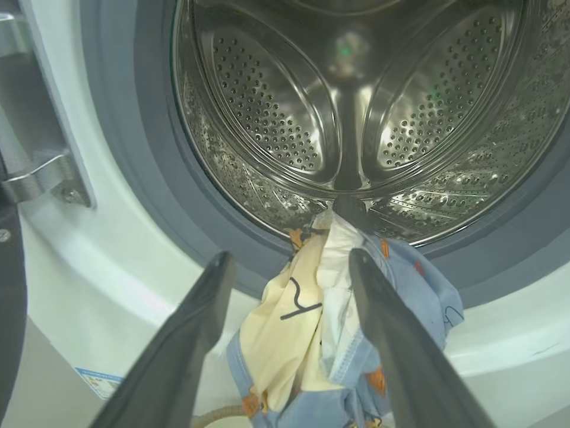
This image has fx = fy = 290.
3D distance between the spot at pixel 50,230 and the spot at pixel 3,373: 9.2 cm
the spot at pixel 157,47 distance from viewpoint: 15.6 cm
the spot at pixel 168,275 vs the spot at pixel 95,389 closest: The spot at pixel 168,275
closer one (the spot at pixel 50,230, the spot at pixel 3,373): The spot at pixel 3,373
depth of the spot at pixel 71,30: 13.4 cm
